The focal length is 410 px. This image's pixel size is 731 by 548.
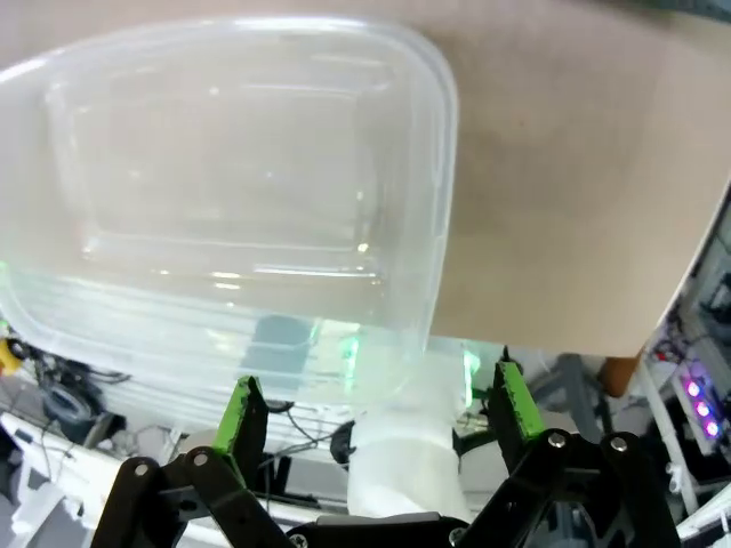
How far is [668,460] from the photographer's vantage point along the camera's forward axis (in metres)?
1.125

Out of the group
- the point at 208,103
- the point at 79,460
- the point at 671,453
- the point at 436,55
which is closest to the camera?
the point at 436,55

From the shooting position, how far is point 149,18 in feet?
0.668

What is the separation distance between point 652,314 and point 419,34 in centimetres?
29.1

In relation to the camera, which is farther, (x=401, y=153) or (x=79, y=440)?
(x=79, y=440)

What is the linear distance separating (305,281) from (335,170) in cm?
9.3

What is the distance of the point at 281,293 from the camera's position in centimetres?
32.4

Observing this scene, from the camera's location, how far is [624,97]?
0.676 ft

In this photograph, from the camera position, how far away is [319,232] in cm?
28.8

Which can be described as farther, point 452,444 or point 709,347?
point 709,347

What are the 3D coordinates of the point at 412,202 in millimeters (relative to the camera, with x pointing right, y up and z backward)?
(31, 52, -267)

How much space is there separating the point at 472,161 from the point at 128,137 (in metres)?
0.240

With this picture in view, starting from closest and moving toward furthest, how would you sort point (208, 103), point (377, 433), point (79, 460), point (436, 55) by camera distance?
point (436, 55), point (208, 103), point (377, 433), point (79, 460)

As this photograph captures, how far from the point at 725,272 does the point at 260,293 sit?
60.33 inches

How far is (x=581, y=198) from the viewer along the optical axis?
0.823ft

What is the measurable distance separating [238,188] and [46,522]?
118.3 centimetres

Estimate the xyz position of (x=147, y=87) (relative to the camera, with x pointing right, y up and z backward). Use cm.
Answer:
(-14.7, 13.2, -23.2)

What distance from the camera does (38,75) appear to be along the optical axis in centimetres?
22.3

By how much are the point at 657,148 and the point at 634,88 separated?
4.7 cm

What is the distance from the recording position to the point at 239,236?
29.6 centimetres

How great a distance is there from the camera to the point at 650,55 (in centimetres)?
18.6

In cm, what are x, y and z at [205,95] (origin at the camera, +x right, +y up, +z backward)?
(-10.3, 12.1, -23.5)

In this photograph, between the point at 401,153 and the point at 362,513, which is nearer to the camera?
the point at 401,153
